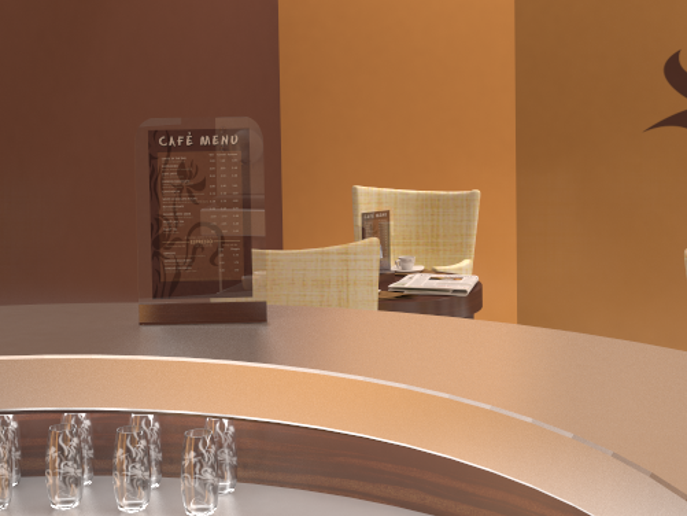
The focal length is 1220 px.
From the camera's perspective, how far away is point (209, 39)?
667cm

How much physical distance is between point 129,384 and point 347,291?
7.10 feet

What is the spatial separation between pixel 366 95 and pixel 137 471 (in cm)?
511

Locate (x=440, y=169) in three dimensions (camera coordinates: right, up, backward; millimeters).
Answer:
(555, 506, -6936)

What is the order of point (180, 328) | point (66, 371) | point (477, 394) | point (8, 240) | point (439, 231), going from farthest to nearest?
point (439, 231), point (8, 240), point (180, 328), point (66, 371), point (477, 394)

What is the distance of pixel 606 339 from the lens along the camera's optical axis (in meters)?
2.26

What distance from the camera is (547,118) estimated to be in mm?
6592

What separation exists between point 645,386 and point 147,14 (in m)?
4.68

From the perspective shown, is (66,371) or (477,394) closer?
(477,394)

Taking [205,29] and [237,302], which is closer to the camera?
[237,302]

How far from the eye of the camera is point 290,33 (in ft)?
23.9

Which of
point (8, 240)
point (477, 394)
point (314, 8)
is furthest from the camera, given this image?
point (314, 8)

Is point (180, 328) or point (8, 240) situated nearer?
point (180, 328)

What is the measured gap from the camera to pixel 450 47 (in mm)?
6801

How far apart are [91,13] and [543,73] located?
2.45 metres

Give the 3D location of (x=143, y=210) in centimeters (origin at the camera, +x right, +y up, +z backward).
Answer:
(-40, 10, -244)

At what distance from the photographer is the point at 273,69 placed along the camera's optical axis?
7.29 metres

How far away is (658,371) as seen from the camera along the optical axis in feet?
6.65

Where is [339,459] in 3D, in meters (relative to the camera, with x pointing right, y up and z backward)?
(-0.01, -0.37, -2.28)

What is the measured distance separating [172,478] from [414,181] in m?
4.77

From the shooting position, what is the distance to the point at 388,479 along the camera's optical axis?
223cm

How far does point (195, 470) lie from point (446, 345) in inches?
19.7

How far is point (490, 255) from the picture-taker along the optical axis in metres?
6.87
